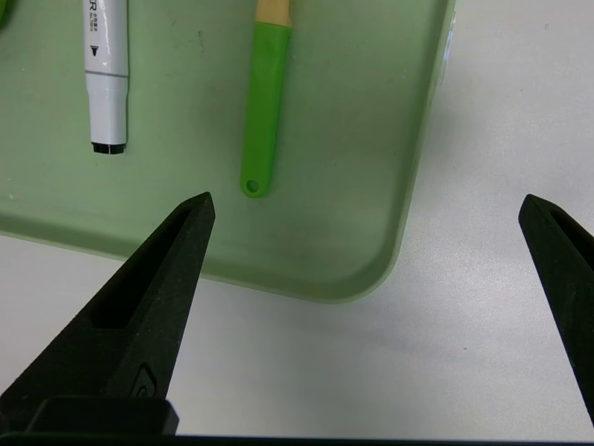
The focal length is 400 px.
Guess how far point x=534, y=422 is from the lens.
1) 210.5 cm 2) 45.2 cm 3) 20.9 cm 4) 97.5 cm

3

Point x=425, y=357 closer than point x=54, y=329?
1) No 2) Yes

2

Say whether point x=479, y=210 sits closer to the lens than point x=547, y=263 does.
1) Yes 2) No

2

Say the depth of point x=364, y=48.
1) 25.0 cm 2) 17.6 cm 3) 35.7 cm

2

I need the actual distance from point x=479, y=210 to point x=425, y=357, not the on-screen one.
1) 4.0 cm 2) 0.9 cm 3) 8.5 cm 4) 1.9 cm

3

